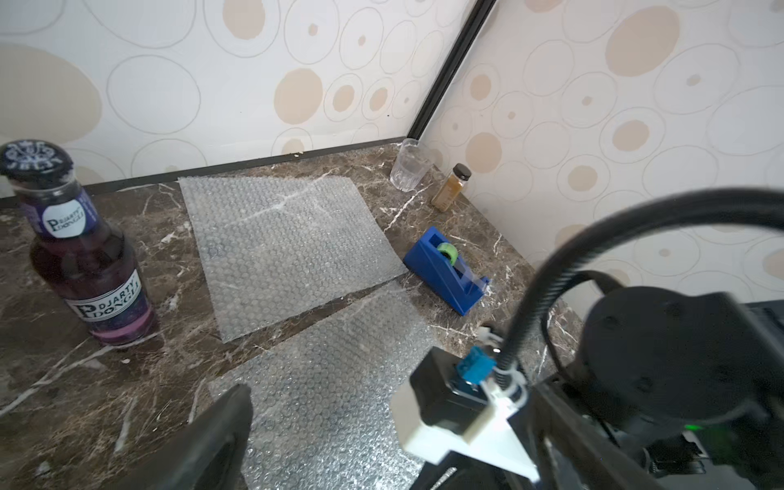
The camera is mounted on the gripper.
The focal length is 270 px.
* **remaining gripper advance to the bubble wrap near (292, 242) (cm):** 34
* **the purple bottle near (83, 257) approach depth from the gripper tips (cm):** 11
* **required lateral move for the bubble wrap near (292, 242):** left
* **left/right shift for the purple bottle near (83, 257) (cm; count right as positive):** -21
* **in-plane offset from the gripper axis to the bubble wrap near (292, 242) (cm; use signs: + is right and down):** (-16, 11)
